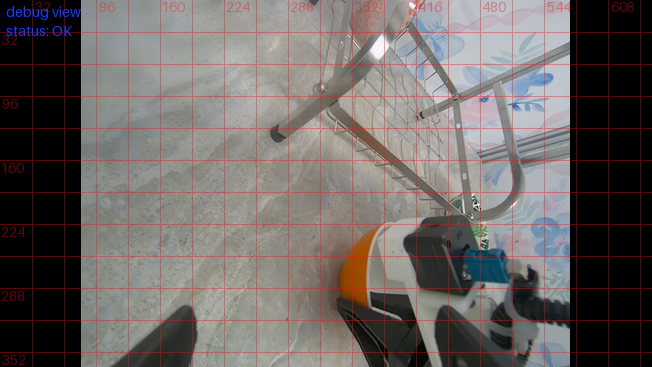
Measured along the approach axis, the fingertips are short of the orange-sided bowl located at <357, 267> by 11.1 centimetres.
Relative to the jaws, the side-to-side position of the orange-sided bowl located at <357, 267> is 3.8 centimetres right.
